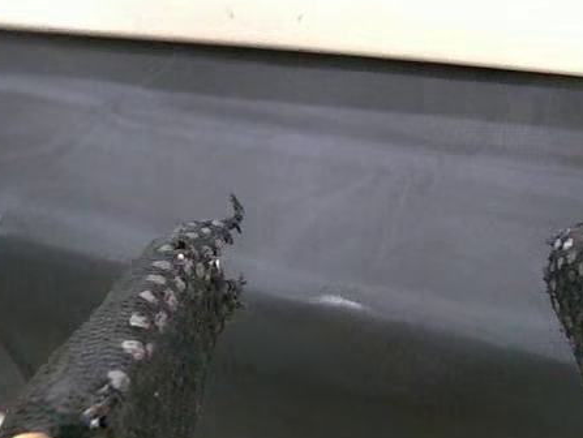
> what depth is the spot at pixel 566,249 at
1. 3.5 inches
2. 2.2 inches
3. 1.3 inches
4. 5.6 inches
1. 3.5 inches
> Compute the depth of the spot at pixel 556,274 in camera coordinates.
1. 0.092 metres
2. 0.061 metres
1. 0.092 metres
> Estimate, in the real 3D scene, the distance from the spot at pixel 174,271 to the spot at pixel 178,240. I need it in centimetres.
1.1 centimetres
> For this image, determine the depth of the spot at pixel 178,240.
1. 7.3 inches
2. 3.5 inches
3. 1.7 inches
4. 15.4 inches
2. 3.5 inches
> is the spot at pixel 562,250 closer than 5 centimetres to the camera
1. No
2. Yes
1. No
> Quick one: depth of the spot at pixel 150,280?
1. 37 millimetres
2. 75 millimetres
2. 75 millimetres
